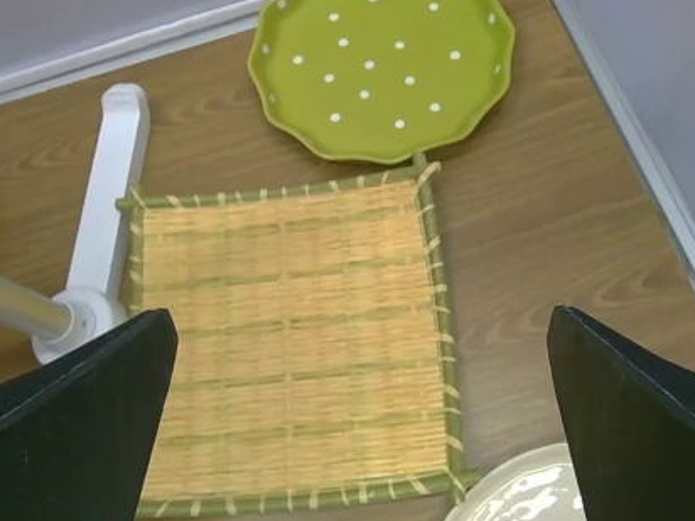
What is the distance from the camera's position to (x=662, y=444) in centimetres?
8.7

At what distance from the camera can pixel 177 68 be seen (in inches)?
20.81

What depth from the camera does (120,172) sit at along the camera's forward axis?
0.481m

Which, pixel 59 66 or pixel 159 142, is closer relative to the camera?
pixel 159 142

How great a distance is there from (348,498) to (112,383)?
0.297 meters

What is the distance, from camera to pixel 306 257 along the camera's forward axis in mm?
454

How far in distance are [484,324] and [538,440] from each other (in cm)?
7.8

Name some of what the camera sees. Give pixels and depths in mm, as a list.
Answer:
- lime dotted plate (383, 49): 498 mm
- yellow woven plate (287, 336): 437 mm

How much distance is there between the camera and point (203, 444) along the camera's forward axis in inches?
16.37

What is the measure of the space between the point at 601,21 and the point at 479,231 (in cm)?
21.0

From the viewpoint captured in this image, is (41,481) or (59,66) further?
(59,66)

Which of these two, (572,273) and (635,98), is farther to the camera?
(635,98)

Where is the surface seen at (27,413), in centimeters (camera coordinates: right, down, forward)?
(-4.3, 2.1, 9.3)

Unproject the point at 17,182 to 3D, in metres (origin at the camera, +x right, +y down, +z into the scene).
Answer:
(-0.249, -0.059, 0.511)

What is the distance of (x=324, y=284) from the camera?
17.55 inches

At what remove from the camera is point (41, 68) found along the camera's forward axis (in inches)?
21.69

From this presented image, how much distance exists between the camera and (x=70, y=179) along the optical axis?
0.505 metres

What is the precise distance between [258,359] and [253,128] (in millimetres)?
177
